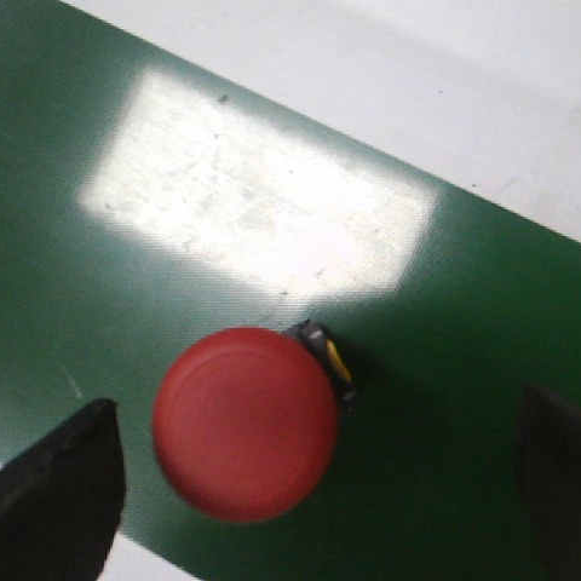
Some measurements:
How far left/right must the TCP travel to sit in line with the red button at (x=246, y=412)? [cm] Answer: left 1.4
